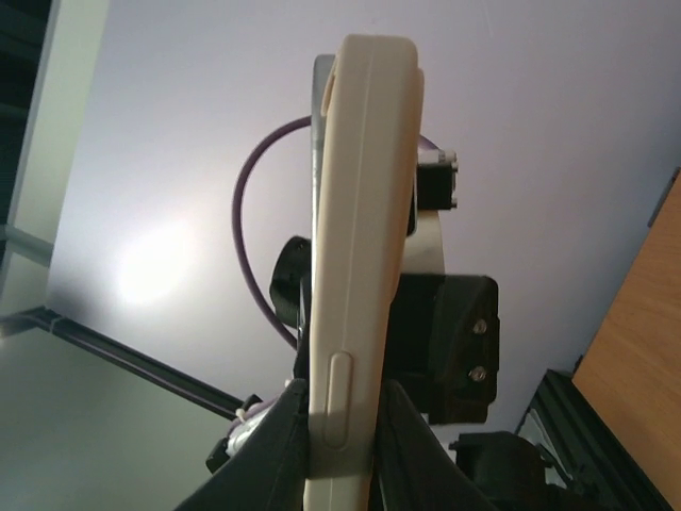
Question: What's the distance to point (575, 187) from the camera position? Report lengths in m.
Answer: 0.605 m

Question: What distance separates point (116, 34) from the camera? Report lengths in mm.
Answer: 729 mm

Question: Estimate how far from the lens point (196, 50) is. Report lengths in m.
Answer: 0.699 m

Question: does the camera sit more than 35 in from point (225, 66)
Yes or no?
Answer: no

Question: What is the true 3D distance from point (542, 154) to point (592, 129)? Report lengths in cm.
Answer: 7.4 cm

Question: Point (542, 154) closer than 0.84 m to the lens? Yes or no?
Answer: yes

